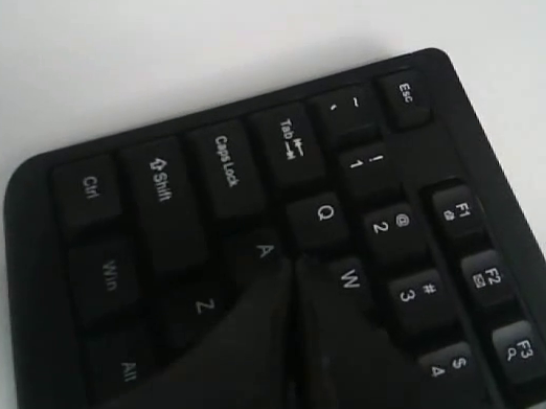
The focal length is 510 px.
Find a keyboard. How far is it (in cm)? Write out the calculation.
Location: (364, 168)
Opposite edges: (6, 249), (538, 248)
Span in pixels = sqrt((538 - 6)^2 + (249 - 248)^2) = 532 px
Actual span: about 14.5 cm
Depth = focal length * actual span / span in pixels = 510 * 14.5 / 532 = 13.9 cm
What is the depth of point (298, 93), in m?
0.157
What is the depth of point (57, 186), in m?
0.143
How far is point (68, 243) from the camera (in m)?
0.139
